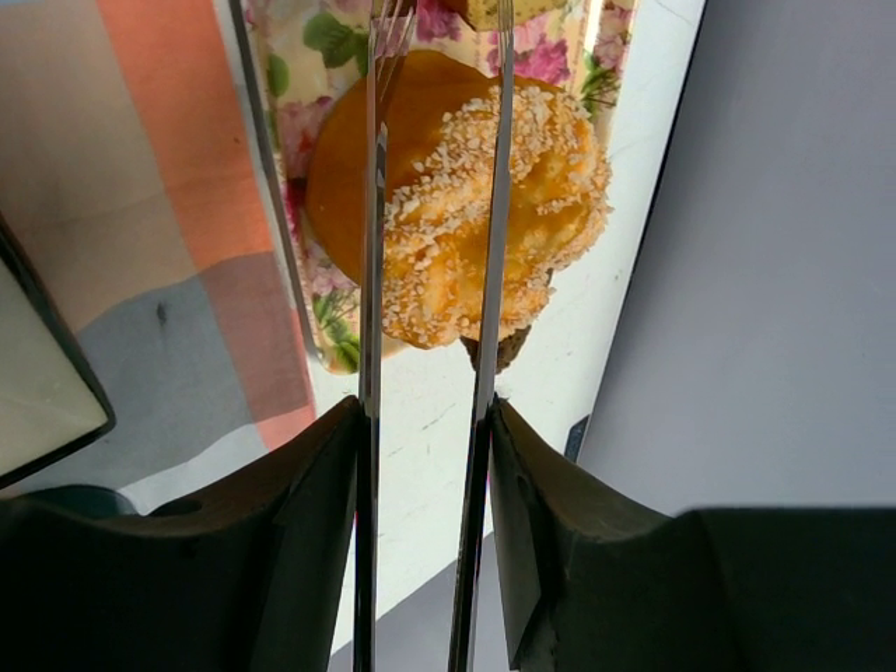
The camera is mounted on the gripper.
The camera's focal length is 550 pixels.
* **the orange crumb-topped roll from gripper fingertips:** 4.3 in
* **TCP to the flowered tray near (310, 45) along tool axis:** 5.6 in
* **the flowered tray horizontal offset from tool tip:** left: 1.9 in
